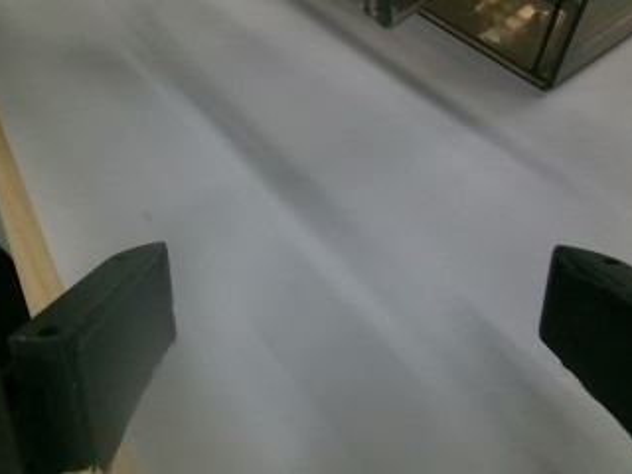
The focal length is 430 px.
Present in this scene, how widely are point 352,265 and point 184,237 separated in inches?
2.36

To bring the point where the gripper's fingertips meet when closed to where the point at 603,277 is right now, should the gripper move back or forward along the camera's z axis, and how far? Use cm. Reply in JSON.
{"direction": "back", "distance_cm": 3.7}

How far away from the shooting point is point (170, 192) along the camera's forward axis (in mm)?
161

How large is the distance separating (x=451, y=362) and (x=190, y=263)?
3.45 inches

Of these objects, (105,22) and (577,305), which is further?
(105,22)

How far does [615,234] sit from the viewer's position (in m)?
0.129

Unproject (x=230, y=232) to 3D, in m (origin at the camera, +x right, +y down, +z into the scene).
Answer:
(-0.030, -0.002, 0.149)

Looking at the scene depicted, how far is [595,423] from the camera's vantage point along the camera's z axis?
0.105m

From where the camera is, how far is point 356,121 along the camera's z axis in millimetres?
165

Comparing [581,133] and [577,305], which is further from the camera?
[581,133]

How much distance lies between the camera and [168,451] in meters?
0.117

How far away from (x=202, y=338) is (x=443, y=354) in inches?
2.80

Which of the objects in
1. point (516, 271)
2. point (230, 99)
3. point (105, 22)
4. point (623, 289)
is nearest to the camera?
point (623, 289)

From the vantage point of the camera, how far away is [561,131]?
5.90 inches

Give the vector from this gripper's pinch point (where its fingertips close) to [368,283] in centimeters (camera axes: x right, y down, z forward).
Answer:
(0.7, 0.8, 2.0)

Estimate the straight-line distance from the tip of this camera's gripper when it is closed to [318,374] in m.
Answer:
0.034

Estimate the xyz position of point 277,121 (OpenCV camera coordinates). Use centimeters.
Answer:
(-1.5, -4.6, 17.1)

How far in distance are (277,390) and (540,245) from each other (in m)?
0.089

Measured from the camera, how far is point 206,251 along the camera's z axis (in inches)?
5.75

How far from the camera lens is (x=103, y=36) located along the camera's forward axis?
0.219 meters

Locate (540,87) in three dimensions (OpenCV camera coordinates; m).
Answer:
(0.084, -0.056, 0.160)

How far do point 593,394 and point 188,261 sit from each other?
0.385ft

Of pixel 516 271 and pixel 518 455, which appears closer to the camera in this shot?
pixel 518 455

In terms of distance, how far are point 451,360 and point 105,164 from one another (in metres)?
0.148

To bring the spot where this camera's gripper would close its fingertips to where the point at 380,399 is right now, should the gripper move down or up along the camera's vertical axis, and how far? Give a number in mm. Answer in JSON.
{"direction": "down", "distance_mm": 37}

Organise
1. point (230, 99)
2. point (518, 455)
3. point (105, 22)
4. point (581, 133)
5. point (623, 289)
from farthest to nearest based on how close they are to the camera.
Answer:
point (105, 22) → point (230, 99) → point (581, 133) → point (518, 455) → point (623, 289)

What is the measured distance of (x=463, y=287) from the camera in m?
0.127
